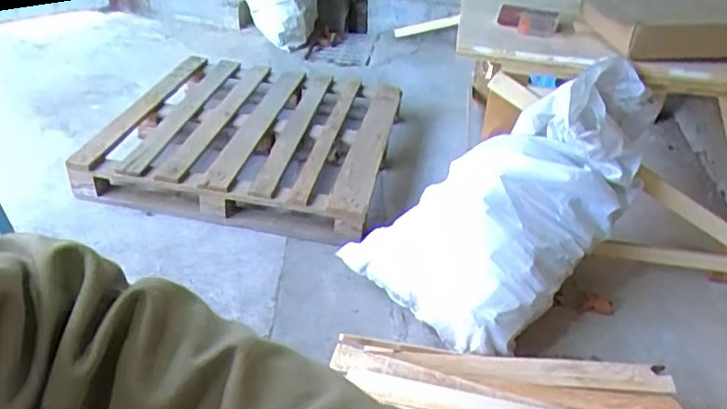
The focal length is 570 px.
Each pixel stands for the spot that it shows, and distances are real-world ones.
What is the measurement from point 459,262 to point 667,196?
2.242 ft

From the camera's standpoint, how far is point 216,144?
96.85 inches

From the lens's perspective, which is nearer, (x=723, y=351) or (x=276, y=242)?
(x=723, y=351)

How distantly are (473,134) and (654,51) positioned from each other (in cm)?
142.4

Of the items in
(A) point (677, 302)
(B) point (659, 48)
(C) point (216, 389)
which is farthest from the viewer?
(A) point (677, 302)

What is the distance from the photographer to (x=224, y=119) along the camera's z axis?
2.74m

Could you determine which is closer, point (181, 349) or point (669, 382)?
point (181, 349)

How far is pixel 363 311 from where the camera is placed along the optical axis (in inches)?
61.07

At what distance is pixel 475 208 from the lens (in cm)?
137.8

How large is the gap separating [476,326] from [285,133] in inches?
63.55

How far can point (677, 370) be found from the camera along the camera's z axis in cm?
142.8

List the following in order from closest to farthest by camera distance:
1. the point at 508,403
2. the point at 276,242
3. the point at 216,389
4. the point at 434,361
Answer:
1. the point at 216,389
2. the point at 508,403
3. the point at 434,361
4. the point at 276,242

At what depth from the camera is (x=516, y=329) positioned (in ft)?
4.31

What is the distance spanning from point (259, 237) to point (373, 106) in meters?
1.23

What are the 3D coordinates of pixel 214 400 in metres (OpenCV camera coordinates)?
(-0.067, 0.088, 0.257)

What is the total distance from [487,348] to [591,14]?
92.6 centimetres

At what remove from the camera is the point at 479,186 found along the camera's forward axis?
1.41 meters

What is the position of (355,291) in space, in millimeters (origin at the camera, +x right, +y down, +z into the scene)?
(-22, 241, 1583)

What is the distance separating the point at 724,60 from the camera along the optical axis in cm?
141.4

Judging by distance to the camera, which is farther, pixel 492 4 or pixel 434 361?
pixel 492 4

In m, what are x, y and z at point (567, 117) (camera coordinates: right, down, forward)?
(0.498, -0.212, 1.391)

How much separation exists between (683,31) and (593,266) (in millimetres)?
755

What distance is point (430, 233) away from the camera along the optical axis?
1.45 metres
